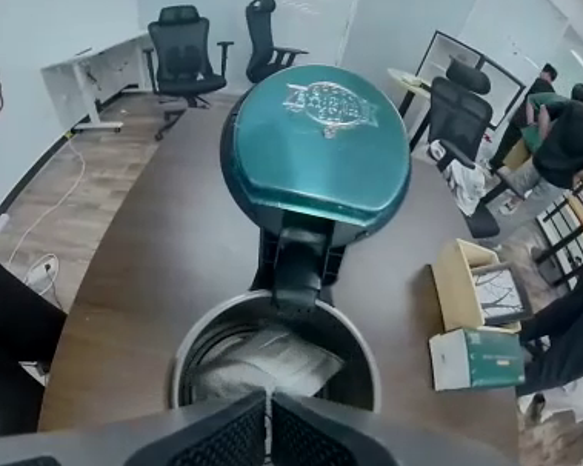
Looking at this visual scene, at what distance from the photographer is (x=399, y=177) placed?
0.10 metres

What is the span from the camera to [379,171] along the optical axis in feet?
0.33

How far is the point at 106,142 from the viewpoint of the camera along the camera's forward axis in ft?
5.79

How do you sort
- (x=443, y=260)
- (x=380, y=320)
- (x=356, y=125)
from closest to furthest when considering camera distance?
(x=356, y=125) → (x=380, y=320) → (x=443, y=260)

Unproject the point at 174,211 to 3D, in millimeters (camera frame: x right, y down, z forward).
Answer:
(-209, -45, 395)

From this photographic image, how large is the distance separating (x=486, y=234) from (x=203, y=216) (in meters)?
1.52

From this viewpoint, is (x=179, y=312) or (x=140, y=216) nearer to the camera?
(x=179, y=312)

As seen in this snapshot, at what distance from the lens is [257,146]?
0.10 metres

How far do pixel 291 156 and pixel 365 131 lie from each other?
0.113 ft

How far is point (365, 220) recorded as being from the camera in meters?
0.10

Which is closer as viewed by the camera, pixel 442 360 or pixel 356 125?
pixel 356 125

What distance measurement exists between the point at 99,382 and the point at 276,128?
0.34 meters

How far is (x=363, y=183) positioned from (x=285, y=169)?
0.110ft

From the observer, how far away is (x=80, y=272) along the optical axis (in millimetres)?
991

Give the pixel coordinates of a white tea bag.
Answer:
(262, 359)

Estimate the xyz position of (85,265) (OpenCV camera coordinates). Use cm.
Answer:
(-115.6, 13.0, 102.6)

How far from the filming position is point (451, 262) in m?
0.39

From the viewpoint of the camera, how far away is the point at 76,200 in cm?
129.6

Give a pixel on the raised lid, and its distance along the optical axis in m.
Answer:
[317, 148], 0.099 m
